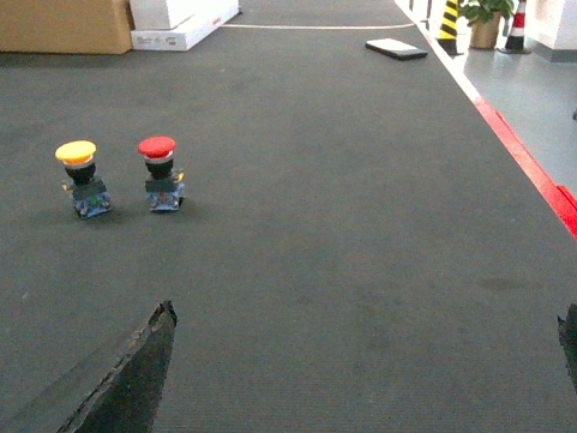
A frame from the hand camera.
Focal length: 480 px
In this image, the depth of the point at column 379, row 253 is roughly 19 inches.
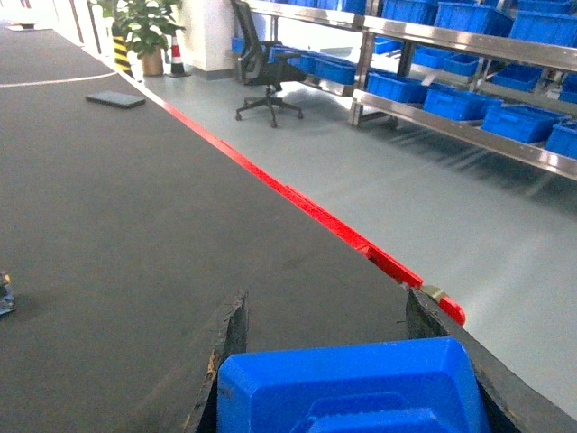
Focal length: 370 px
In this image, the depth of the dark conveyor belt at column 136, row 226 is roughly 23 inches.
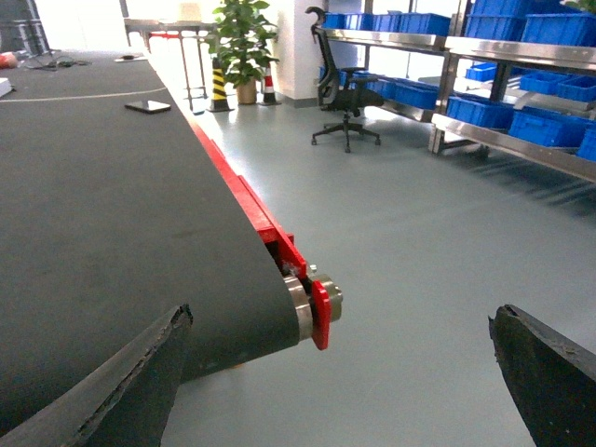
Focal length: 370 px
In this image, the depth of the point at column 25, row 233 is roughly 22 inches.
